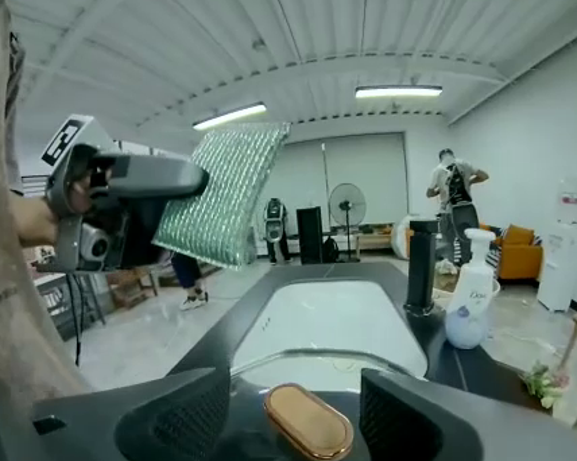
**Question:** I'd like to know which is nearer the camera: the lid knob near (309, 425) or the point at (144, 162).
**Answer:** the lid knob near (309, 425)

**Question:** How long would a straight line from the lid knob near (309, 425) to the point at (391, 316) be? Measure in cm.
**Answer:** 32.4 centimeters

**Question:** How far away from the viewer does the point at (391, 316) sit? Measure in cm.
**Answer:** 35.1 centimeters

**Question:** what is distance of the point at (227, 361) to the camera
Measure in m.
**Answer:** 0.268 meters

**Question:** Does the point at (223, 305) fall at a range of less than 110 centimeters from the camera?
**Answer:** nope

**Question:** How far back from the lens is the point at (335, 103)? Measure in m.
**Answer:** 3.370 meters

